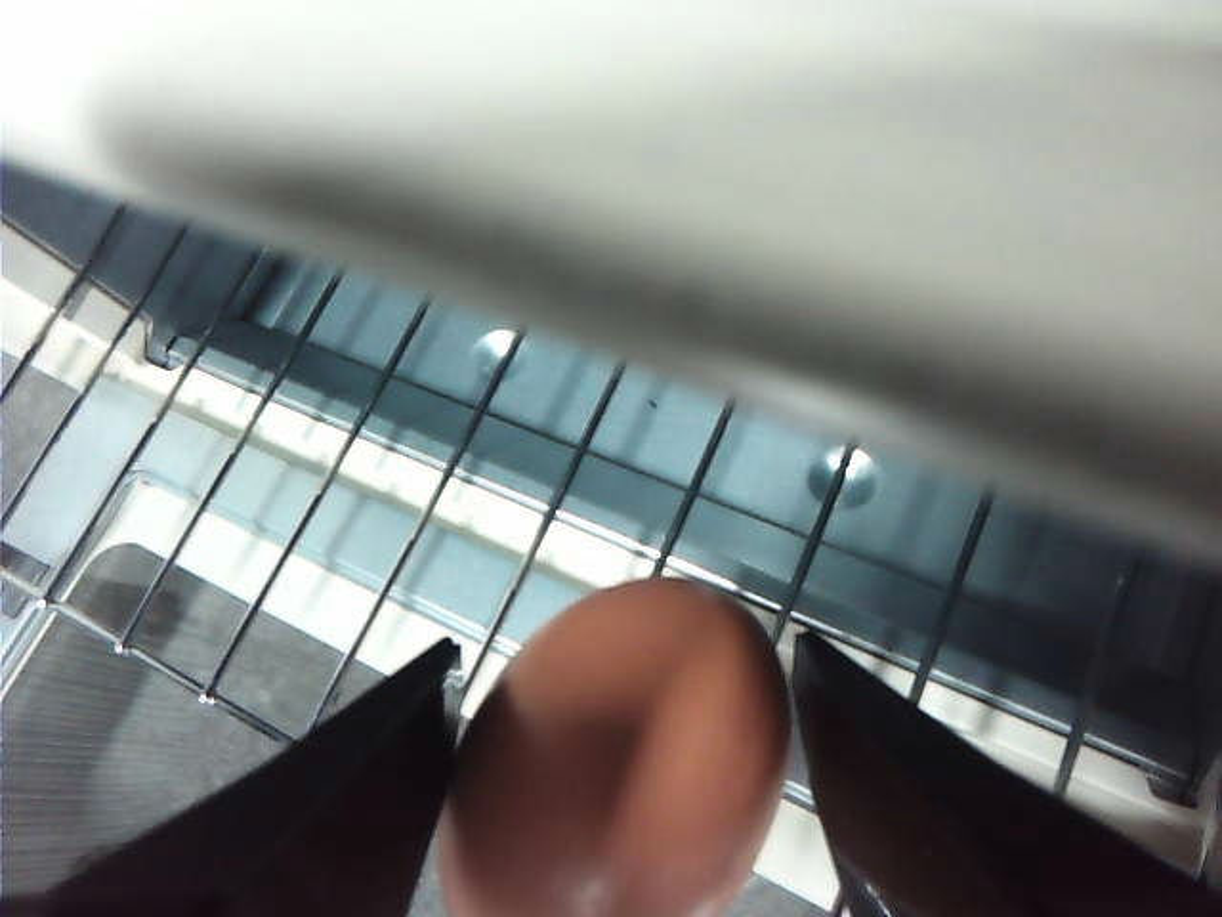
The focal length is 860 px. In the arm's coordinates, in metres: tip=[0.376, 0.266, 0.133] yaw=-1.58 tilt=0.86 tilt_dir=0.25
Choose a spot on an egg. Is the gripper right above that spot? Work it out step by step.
Egg: at (621, 772)
Spot straight below the gripper: (632, 662)
Error right in the picture ≈ 0.003 m
Error up in the picture ≈ -0.016 m
Picture right, in the arm's axes = (cos(yaw), sin(yaw)) = (cos(-1.58), sin(-1.58)) = (-0.009, -1.000)
Picture up, in the arm's axes = (-sin(yaw), cos(yaw)) = (1.000, -0.009)
Move = error right · picture right + error up · picture up = 0.003 · (-0.009, -1.000) + (-0.016) · (1.000, -0.009) = (-0.016, -0.003) m
Target = tip + move = (0.376, 0.266) + (-0.016, -0.003) = (0.360, 0.263) m
Length of the move = √((-0.016)² + (-0.003)²) = 0.016 m
Lined up (within 0.02 m)? 0.016 < 0.02, so yes
